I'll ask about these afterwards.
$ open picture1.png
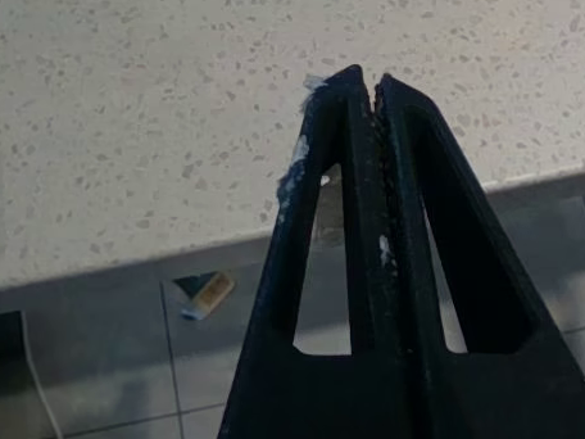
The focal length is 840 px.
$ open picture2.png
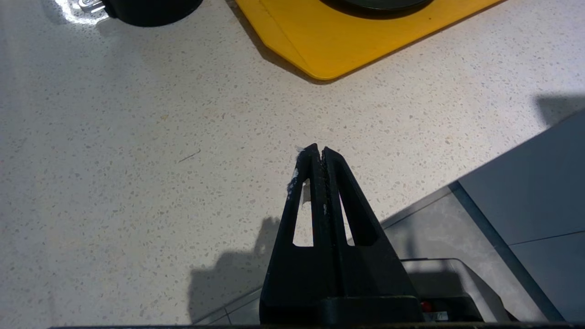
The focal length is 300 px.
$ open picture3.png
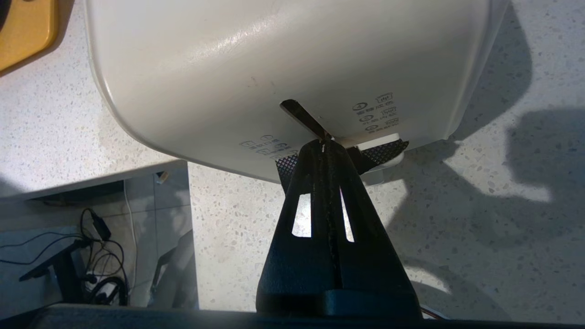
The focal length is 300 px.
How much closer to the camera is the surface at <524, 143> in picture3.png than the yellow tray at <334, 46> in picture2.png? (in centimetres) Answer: 17.8cm
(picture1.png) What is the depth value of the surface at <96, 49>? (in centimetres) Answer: 31.4cm
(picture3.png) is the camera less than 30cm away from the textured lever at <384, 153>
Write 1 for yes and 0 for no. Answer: 1
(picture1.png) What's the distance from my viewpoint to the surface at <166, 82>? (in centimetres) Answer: 31.0cm
